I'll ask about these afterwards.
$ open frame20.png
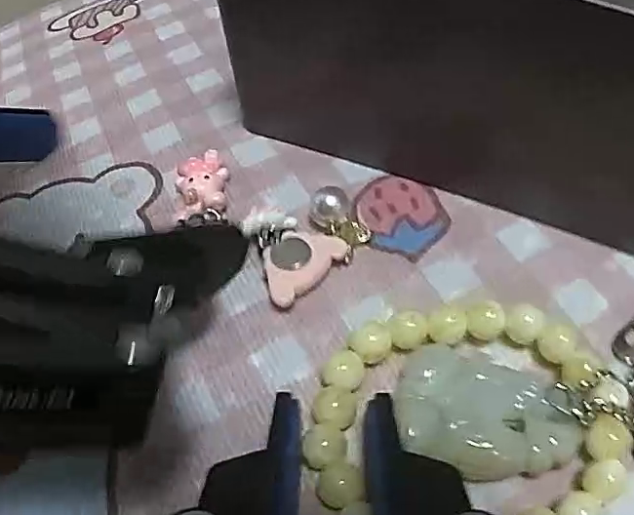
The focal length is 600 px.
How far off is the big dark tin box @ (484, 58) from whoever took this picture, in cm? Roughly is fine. Approximately 13 cm.
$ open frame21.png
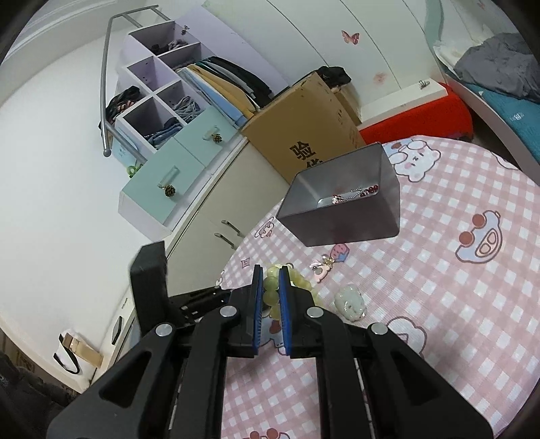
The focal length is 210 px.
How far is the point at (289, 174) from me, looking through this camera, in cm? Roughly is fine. I'd estimate 115 cm.
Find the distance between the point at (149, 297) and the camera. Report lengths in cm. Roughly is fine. Somewhere near 14 cm.
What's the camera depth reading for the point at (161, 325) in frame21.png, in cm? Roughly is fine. Maybe 6 cm.
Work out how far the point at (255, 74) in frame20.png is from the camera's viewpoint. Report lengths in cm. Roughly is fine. Depth: 17 cm.
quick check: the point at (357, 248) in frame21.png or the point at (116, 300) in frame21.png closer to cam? It looks like the point at (357, 248) in frame21.png is nearer.
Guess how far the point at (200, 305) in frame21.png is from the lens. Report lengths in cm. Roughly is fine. I'd estimate 22 cm.
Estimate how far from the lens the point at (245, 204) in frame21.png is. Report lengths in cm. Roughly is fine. 99 cm, roughly.
